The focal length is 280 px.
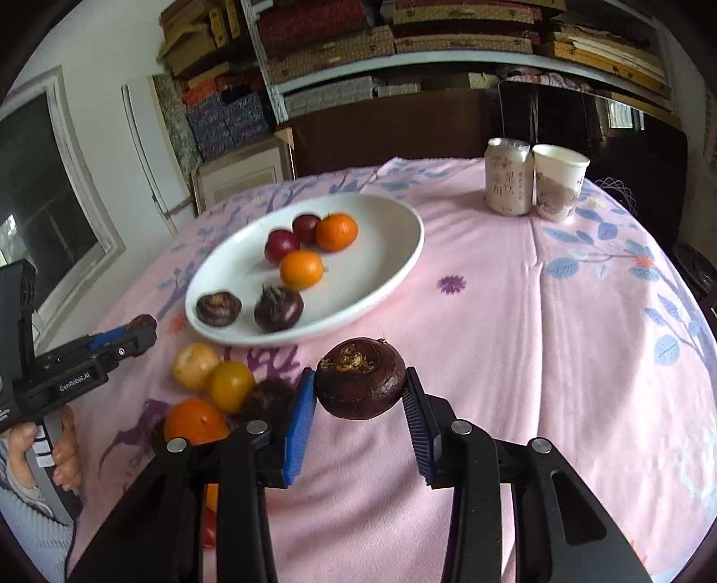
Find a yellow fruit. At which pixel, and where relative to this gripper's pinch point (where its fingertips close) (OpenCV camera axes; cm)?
(196, 366), offset (-13.0, 1.1, 5.7)

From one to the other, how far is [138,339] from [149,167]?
1.406m

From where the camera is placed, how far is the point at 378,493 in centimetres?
12.5

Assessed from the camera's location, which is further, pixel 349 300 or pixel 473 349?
pixel 349 300

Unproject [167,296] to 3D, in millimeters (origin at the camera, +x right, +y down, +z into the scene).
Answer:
(-284, -14, 335)

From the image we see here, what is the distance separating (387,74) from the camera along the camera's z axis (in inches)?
33.41

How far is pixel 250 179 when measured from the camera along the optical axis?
1131 mm

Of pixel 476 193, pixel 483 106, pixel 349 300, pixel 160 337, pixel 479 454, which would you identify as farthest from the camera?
pixel 483 106

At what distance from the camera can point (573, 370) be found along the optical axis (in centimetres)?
14.1

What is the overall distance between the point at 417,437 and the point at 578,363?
0.142 meters

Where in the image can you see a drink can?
(509, 177)

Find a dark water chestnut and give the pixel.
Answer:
[269, 397]

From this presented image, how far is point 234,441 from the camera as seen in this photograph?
67mm

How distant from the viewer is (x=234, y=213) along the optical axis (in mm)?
513

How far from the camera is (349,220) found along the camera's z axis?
0.923 ft

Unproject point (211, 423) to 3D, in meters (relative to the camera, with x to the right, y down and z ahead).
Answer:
(-0.091, 0.072, 0.141)

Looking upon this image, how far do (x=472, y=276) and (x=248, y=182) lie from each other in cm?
124.1

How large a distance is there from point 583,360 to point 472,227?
0.198 m

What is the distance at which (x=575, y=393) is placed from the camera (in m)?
0.129

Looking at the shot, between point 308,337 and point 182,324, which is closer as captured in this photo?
point 308,337

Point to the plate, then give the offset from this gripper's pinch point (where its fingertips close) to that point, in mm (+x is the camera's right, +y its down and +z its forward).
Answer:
(386, 251), offset (25, -91, 145)
